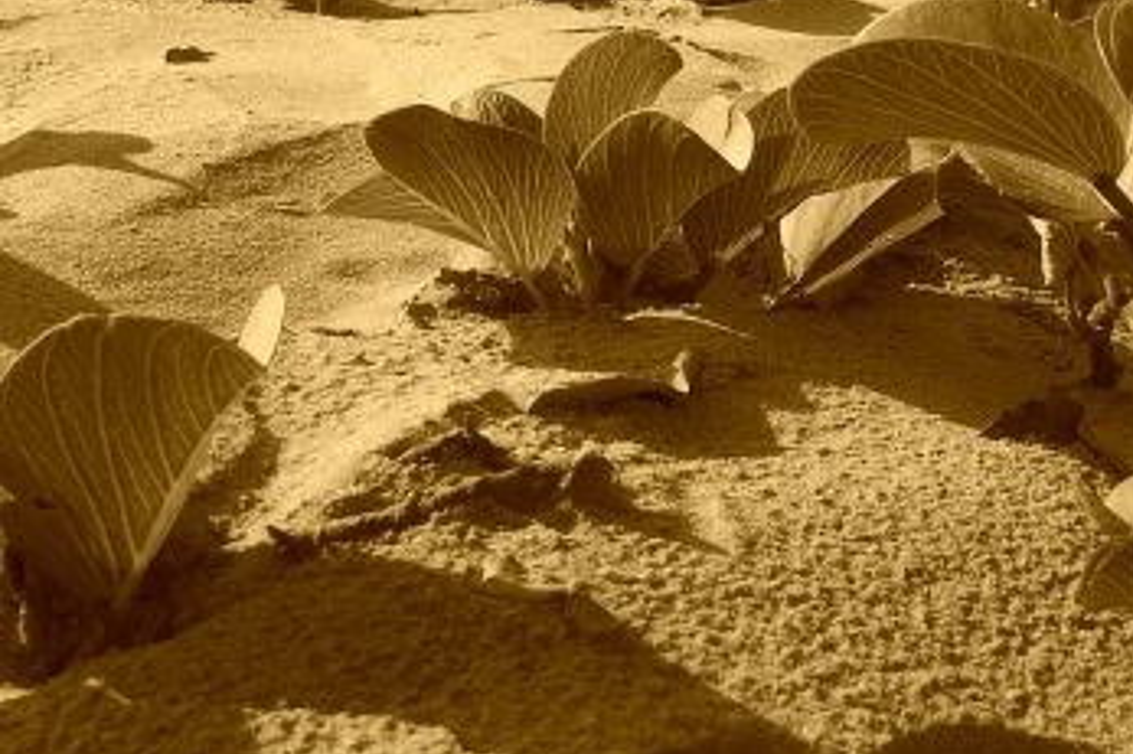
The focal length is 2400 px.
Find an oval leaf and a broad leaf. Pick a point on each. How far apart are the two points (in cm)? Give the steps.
Oval leaf: at (481, 181), depth ≈ 72.1 cm
Broad leaf: at (958, 99), depth ≈ 60.9 cm
Difference in the image plane ≈ 13.8 cm
Depth difference = 72.1 - 60.9 = 11.2 cm
Total distance = √(difference in the image plane² + depth difference²) = √(13.8² + 11.2²) = 17.8 cm
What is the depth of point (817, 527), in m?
0.631
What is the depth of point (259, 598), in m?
0.577
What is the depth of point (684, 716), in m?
0.546
